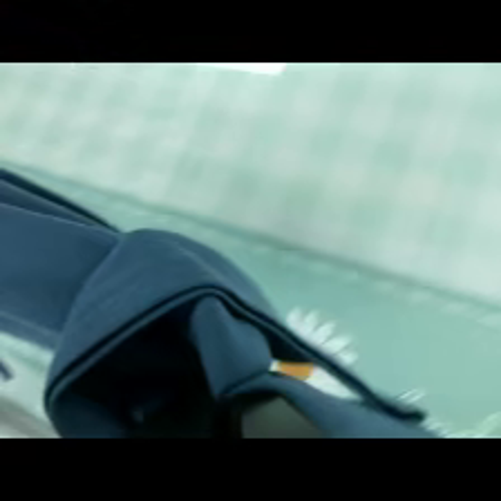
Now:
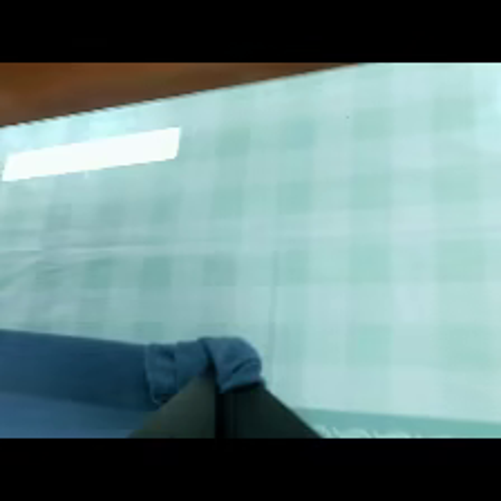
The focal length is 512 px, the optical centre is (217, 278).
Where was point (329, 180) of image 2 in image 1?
out of view
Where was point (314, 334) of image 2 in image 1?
[467, 237]
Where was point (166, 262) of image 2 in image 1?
[334, 137]
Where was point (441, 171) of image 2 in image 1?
out of view
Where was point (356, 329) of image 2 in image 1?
out of view
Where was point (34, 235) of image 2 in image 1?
[204, 80]
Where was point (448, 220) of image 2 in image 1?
out of view
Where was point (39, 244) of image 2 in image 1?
[206, 89]
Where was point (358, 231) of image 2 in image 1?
out of view
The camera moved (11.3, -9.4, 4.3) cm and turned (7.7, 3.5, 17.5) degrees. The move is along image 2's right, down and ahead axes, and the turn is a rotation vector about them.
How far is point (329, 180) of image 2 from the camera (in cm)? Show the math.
Same point in image 1: out of view, so can't triangulate
Depth by eye ≈ 54.1 cm
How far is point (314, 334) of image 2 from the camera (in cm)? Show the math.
Same point in image 1: (467, 237)
Lens distortion: small
Without the rotation = (467, 237) rotated by (-7.7, -3.5, -17.5) degrees = (415, 239)
Shift in x = 415 − 314 = 101 px
Pixels from centre = 415 − 217 = 198 px
Depth = (focal length × move right − pixels from centre × move ahead) ÷ shift = (512 × 11.3 − 198 × 4.3) ÷ 101 = (5785.6 − 851.4) ÷ 101 = 4934.2 ÷ 101 = 48.9 cm
